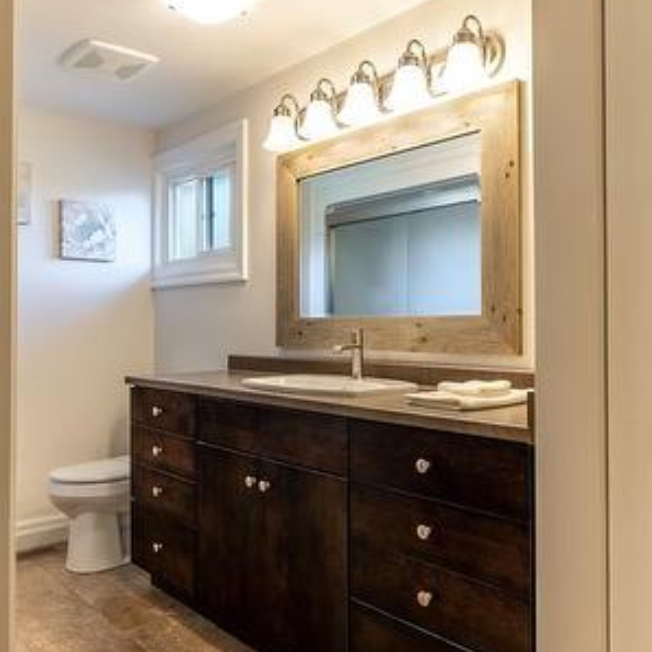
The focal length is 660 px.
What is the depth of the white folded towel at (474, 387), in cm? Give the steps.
Opposite edges: (436, 389), (512, 387)
Real size: about 20.5 cm
Apparent size = sqrt((512 - 436)^2 + (389 - 387)^2) = 76 px
Distance = focal length * real size / apparent size = 660 * 20.5 / 76 = 178.0 cm
